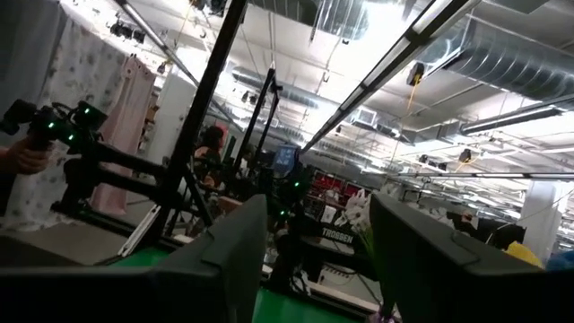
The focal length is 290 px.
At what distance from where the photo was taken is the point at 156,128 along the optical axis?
4922 millimetres

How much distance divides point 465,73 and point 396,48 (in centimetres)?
100.3

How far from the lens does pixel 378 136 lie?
566.1 centimetres

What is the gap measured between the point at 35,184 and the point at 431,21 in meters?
3.235

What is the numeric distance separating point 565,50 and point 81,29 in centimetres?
414.8

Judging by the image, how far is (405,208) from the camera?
8.7cm

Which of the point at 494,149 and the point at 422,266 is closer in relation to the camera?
the point at 422,266

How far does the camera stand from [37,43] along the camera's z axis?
82.24 inches

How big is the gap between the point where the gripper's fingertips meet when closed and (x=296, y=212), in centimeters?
66.0

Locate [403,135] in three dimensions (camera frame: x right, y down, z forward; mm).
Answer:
(2230, -436, 5513)

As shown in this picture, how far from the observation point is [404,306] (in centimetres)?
8.0

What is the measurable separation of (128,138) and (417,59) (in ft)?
10.544

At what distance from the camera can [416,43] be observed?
2070mm

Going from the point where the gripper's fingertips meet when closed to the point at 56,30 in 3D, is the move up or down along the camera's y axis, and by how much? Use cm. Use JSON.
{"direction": "up", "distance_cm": 100.4}

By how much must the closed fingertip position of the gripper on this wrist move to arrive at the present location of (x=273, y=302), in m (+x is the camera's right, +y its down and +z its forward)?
(-0.043, 0.326, 0.580)

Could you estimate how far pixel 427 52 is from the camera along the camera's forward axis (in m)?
2.760

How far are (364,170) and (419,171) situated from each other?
3.398 ft

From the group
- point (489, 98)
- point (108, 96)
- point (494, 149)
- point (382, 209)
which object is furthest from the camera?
point (494, 149)

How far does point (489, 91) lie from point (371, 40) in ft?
6.497

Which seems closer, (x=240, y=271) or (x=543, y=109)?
(x=240, y=271)

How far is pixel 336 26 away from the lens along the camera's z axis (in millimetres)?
2801

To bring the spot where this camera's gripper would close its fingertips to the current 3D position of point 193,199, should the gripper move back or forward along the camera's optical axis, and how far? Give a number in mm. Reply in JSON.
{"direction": "forward", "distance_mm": 701}

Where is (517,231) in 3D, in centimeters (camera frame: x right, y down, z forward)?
(280.4, 88.7, 346.7)

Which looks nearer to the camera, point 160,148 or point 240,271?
point 240,271

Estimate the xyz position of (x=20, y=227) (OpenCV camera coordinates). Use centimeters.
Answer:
(-216.1, 55.8, 232.5)

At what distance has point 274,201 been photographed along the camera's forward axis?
2.440ft

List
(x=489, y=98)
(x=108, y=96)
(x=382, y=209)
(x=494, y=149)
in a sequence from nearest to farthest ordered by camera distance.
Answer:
1. (x=382, y=209)
2. (x=108, y=96)
3. (x=489, y=98)
4. (x=494, y=149)
